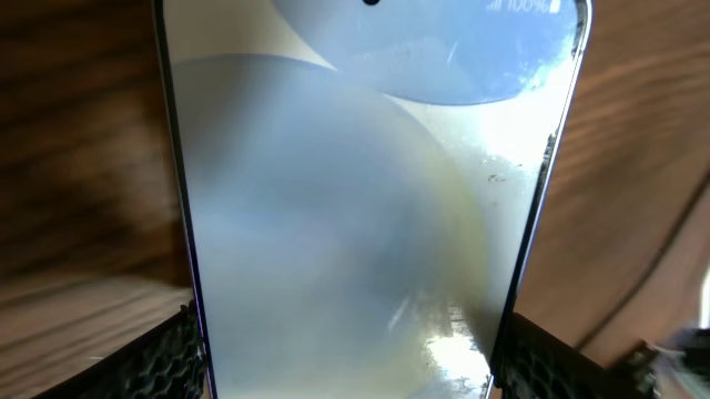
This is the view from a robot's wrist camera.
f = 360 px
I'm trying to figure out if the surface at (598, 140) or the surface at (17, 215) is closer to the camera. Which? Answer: the surface at (17, 215)
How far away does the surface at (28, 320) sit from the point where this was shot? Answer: roughly 8.7 centimeters
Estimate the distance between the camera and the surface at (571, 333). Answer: roughly 28.1 centimeters
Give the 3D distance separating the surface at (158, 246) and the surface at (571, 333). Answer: roughly 30.4 centimeters
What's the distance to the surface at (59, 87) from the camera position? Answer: roughly 7.0 centimeters
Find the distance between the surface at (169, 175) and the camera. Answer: roughly 8.7 centimeters
